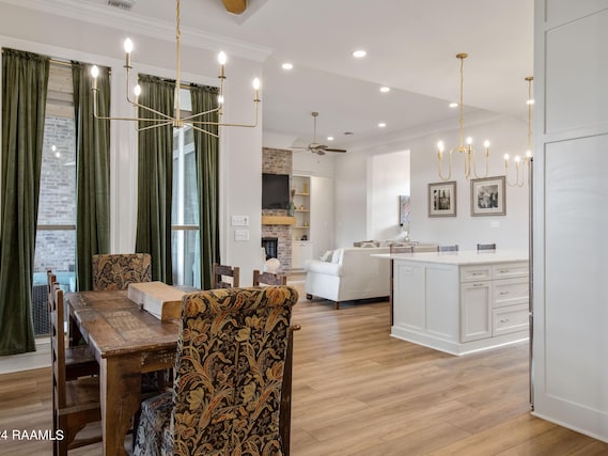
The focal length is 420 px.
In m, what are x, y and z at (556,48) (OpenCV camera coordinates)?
(1.54, -1.09, 2.56)

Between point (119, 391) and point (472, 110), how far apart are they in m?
7.75

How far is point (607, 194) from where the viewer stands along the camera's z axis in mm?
2347

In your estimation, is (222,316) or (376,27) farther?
(376,27)

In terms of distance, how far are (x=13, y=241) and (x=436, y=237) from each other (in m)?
7.21

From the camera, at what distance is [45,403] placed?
289cm

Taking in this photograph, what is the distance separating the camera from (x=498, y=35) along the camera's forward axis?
4117 millimetres

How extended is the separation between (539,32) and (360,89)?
3922 mm

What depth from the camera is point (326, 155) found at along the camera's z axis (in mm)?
11218

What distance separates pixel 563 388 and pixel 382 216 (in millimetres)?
8162

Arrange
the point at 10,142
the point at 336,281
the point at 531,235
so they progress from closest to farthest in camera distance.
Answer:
1. the point at 531,235
2. the point at 10,142
3. the point at 336,281

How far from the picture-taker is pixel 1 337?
3382 mm

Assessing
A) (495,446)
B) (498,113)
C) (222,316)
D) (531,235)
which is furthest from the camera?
(498,113)

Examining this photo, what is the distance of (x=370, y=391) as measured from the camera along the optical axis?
3.10 m

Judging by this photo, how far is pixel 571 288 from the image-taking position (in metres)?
2.52

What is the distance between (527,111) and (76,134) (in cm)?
639

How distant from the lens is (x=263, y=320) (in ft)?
4.80

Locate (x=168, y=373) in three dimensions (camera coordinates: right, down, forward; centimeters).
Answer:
(-93, 99, 292)

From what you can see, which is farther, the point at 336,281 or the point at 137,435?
the point at 336,281

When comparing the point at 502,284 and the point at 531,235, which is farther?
the point at 502,284

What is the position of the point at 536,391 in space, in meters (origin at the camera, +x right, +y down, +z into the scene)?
(1.49, 1.05, 2.69)

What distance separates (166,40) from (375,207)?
7.20 m

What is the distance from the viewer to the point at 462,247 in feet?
26.6
